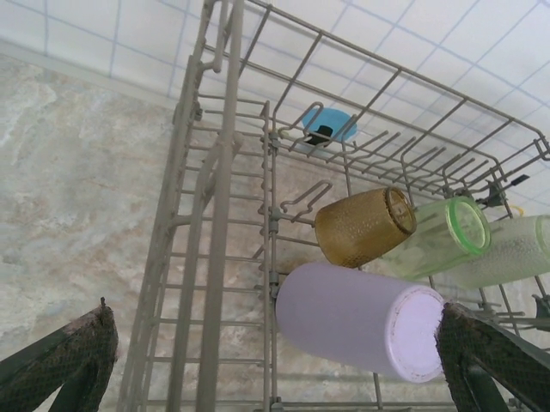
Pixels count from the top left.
viewer distance to the lilac cup located at (352,318):
22.7 cm
required lateral move for the amber cup located at (361,225):
right
the lilac cup located at (352,318) sideways distance from gripper:
right 5.2 cm
